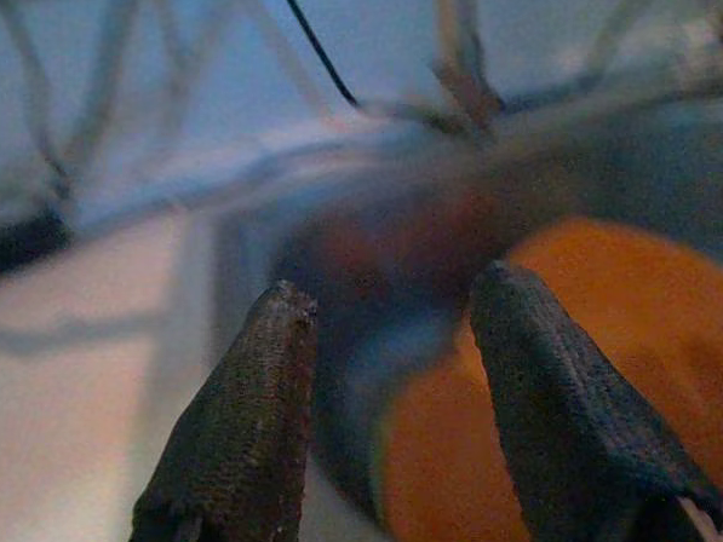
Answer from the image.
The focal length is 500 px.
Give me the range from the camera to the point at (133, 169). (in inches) 17.9in
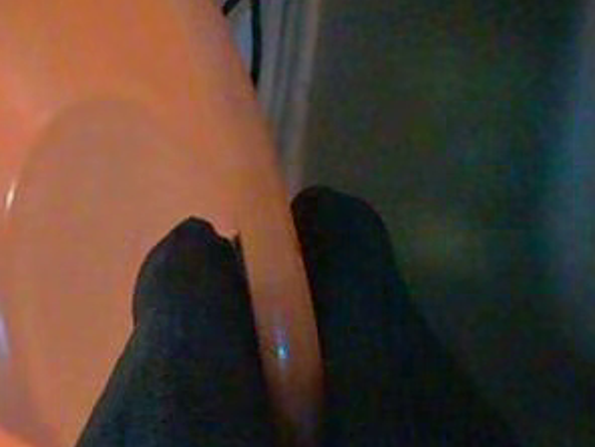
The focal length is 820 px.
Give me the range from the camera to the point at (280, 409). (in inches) 2.7in
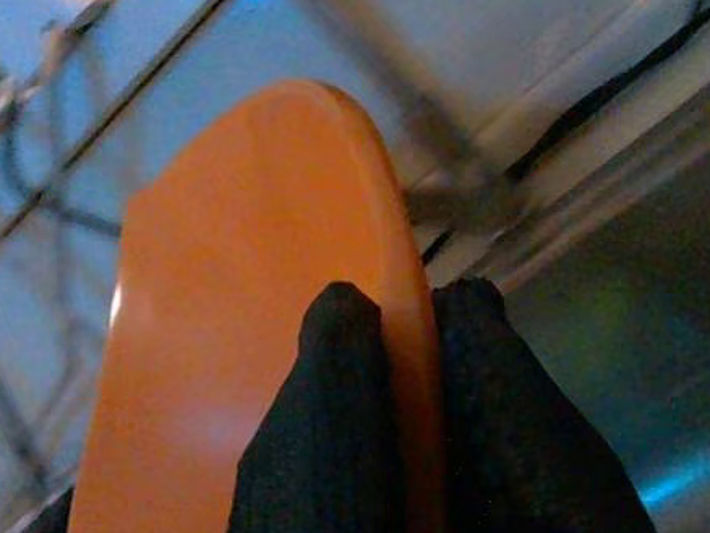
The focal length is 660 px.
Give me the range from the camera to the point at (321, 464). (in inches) 2.4in
